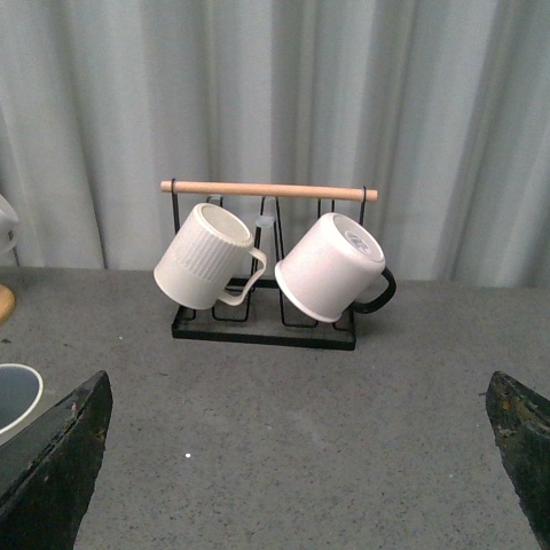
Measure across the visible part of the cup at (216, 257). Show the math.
Physical size ≈ 11.5 cm
Opposite edges: (185, 305), (241, 221)
Size in pixels = √((241 - 185)² + (305 - 221)²) = 101 px
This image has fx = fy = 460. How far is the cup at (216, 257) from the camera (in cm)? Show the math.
Depth = focal length · physical size / size in pixels = 460 · 11.5 / 101 = 52.4 cm
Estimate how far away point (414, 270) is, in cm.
70.5
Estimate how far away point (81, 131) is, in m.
0.62
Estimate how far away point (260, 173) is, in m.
0.63
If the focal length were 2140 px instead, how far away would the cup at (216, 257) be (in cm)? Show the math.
Depth = focal length · physical size / size in pixels = 2140 · 11.5 / 101 = 243.7 cm
